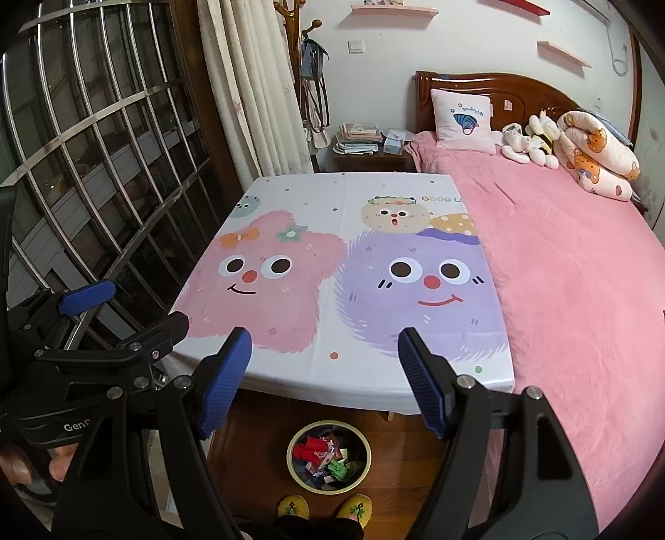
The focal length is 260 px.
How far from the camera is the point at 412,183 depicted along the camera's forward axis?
748 millimetres

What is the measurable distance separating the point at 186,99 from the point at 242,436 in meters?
1.434

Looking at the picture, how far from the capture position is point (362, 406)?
416mm

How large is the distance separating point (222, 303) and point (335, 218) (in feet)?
1.156

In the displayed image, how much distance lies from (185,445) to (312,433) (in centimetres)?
78.6

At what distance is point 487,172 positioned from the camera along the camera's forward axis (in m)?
1.048

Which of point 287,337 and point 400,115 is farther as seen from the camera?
point 400,115

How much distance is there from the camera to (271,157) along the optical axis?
1.037 meters

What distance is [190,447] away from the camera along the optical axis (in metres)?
0.055

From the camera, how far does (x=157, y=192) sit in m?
0.733

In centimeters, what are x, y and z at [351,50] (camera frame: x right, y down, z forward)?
(15.4, -139.5, 124.7)

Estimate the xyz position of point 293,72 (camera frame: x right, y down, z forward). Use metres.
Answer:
(-0.184, -1.010, 1.072)

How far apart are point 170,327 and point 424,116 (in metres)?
1.778

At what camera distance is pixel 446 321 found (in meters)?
0.411

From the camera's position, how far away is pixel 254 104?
0.846m

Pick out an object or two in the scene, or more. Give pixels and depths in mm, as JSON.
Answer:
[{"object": "table", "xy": [345, 266], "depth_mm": 538}, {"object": "bin", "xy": [328, 457], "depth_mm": 641}]

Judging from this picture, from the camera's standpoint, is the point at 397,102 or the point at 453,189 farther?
the point at 397,102

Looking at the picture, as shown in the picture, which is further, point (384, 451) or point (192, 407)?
point (384, 451)
